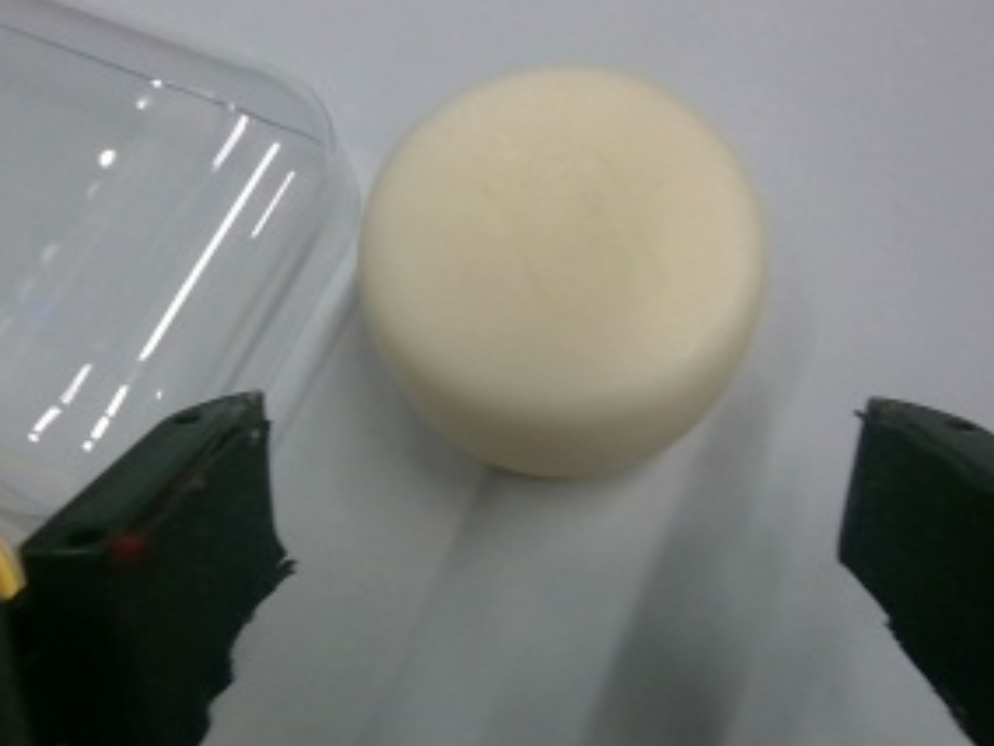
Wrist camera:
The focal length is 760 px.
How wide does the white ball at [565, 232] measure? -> 5.9 cm, roughly.
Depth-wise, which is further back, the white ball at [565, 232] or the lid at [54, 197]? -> The lid is further away.
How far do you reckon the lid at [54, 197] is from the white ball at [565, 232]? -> Somewhere around 12.3 cm.
